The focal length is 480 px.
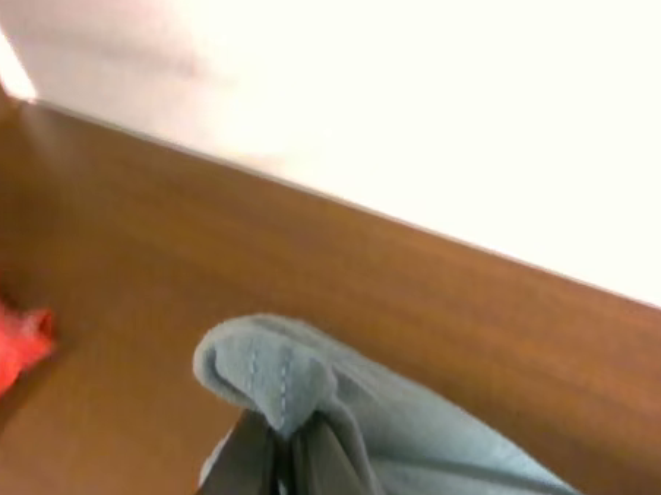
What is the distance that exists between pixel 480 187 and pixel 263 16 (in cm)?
24.7

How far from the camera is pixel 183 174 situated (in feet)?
1.95

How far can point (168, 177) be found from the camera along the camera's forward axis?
0.59m

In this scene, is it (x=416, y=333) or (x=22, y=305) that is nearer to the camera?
(x=416, y=333)

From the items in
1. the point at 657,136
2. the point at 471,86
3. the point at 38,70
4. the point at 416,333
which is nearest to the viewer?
the point at 657,136

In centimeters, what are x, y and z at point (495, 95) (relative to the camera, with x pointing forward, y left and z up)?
(37.4, -12.3, 11.5)

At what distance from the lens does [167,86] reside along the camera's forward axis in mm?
557

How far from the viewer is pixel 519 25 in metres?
0.33

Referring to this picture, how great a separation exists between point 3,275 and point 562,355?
0.57m

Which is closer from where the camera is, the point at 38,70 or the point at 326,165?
the point at 326,165

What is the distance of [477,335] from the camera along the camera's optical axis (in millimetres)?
425

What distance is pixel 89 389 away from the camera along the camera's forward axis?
0.40 meters

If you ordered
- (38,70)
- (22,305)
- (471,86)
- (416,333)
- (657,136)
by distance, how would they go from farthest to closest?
(38,70)
(22,305)
(416,333)
(471,86)
(657,136)

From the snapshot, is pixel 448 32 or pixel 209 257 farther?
pixel 209 257

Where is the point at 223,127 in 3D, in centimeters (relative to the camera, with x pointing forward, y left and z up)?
(55.7, 12.9, 14.3)

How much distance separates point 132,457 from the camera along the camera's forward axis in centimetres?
36.2

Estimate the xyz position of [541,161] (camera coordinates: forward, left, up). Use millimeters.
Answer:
(393, -166, 68)

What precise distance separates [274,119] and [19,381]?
0.36m

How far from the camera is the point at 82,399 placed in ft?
1.30

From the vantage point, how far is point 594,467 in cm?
35.2

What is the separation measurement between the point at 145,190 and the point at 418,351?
385mm

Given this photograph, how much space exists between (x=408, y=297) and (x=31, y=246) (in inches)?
17.11

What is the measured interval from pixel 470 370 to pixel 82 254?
42.1 centimetres
